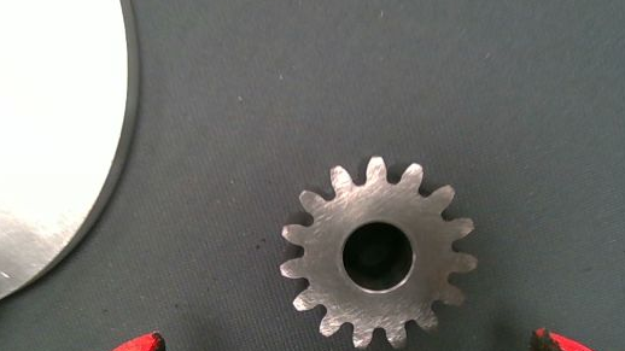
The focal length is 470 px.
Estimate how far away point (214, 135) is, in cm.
12.2
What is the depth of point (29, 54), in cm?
11.3
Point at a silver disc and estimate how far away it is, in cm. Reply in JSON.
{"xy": [21, 156], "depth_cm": 11.7}
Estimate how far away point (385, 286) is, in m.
0.106
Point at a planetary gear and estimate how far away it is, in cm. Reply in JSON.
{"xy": [378, 262], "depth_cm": 12.4}
